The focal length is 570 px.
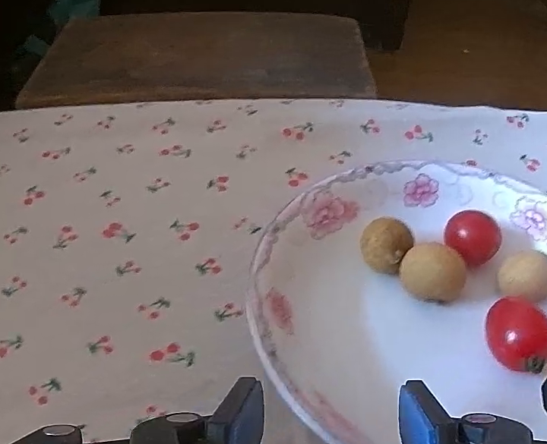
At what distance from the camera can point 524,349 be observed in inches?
8.30

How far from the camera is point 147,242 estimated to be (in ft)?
0.95

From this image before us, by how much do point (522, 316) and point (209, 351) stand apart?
0.438ft

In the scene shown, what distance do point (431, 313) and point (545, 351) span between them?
5.8 cm

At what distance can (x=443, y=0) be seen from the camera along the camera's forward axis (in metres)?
1.19

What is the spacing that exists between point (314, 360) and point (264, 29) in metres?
0.34

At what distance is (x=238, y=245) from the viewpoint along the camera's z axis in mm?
292

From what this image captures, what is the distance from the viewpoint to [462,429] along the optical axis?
0.10 meters

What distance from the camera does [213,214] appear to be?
0.31m

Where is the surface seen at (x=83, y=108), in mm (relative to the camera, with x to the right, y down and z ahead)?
(-135, -81, 384)

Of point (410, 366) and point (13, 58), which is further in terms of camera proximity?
point (13, 58)

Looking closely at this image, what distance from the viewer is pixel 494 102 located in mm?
892

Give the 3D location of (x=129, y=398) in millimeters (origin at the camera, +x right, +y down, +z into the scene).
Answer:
(-60, 71, 220)

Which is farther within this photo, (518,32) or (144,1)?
(518,32)

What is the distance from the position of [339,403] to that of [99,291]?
127mm

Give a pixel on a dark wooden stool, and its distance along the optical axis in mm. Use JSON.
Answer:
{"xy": [200, 57], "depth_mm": 437}

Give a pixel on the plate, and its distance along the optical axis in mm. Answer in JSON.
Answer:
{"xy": [261, 296], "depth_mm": 225}

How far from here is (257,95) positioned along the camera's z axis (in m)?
0.40

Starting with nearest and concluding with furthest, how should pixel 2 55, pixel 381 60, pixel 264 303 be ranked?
pixel 264 303, pixel 2 55, pixel 381 60
